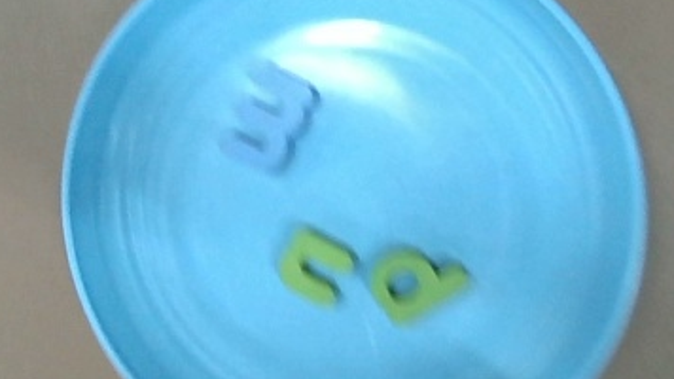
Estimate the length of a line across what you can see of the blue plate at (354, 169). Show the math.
Actual size ≈ 19.6 cm
Edges: (74, 112), (640, 270)
Size in pixels = √((640 - 74)² + (270 - 112)²) = 588 px
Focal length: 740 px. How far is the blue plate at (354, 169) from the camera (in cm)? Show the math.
Depth = focal length × actual size / size in pixels = 740 × 19.6 / 588 = 24.7 cm
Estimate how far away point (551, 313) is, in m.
0.25
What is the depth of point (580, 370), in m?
0.24
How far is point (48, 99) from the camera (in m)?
0.29
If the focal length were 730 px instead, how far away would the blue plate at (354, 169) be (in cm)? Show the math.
Depth = focal length × actual size / size in pixels = 730 × 19.6 / 588 = 24.3 cm
